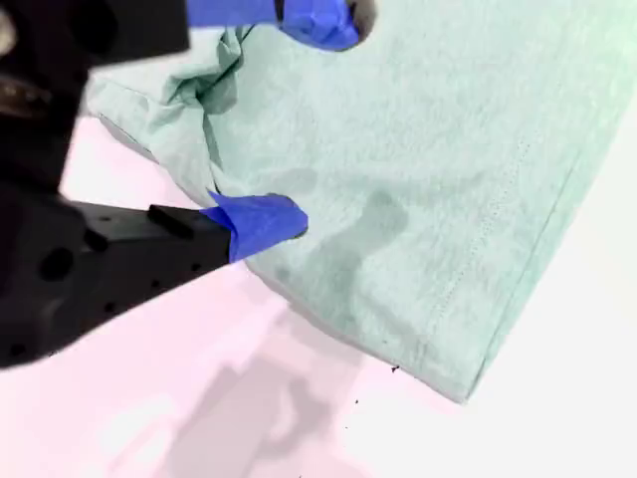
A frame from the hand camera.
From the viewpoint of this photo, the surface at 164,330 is 18.2 cm away.
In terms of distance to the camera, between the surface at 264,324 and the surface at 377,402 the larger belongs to the surface at 264,324.
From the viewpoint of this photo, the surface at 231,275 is 17.8 cm away.
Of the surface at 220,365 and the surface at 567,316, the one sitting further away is the surface at 220,365.
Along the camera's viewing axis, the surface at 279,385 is 15.4 cm out.
